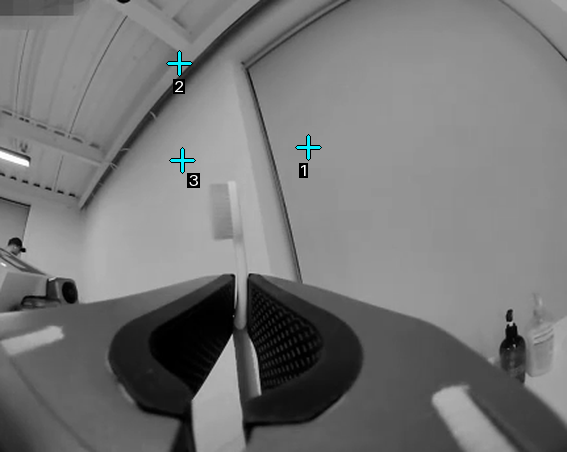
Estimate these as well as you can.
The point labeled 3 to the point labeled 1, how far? 29.8 inches
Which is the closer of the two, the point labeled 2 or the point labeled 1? the point labeled 1
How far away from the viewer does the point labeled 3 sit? 41.2 inches
